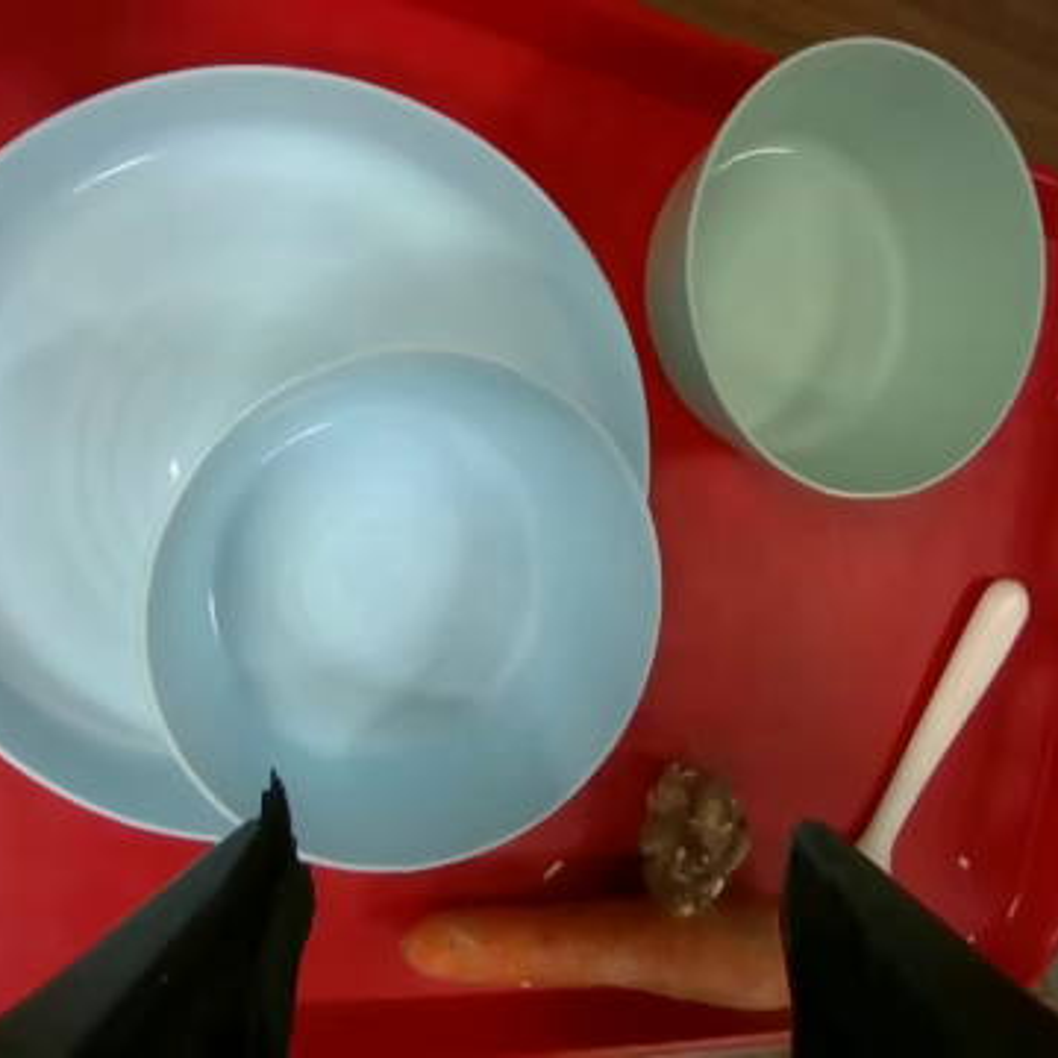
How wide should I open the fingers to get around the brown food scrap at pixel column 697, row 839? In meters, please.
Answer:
0.029 meters
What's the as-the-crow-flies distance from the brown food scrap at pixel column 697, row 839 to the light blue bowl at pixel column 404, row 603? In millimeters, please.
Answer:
115 millimeters
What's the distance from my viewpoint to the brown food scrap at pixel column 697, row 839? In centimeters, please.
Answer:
28.8 centimeters
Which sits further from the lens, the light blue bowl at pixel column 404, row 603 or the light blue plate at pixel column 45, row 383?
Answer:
The light blue bowl
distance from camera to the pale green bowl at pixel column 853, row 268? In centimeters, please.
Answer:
30.7 centimeters
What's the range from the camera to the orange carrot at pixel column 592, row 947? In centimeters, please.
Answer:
27.8 centimeters
